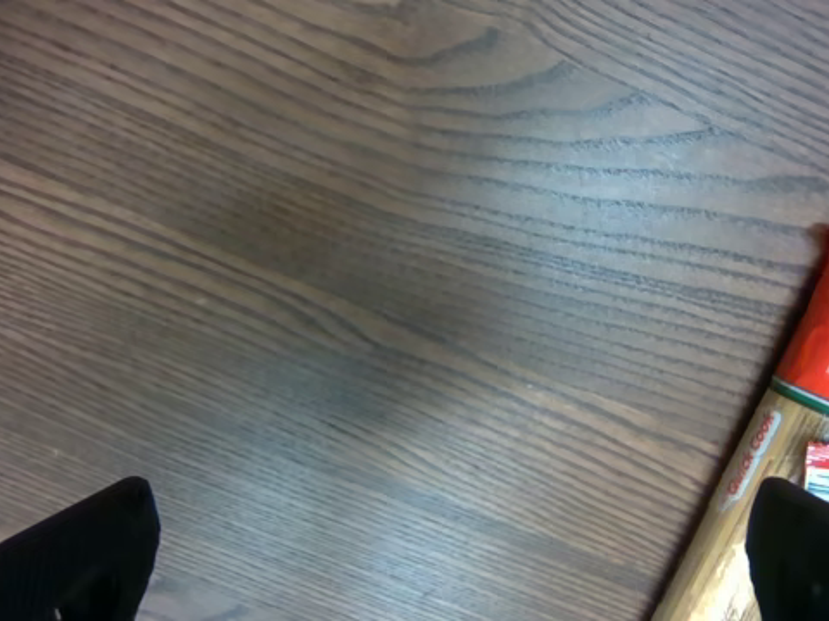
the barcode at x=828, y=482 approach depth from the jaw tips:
93 mm
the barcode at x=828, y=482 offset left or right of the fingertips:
right: 148 mm
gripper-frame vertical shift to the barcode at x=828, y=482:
down: 81 mm
